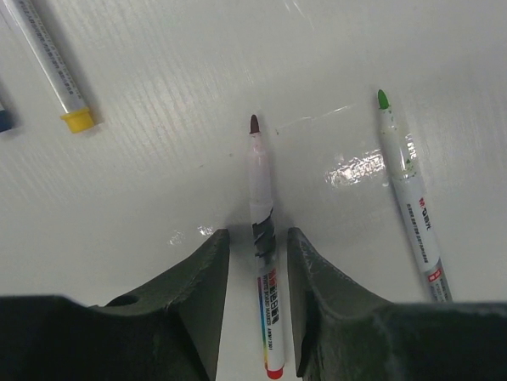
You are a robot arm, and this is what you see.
fingertip-to-pen at <406, 180> distance ... 6.7 centimeters.
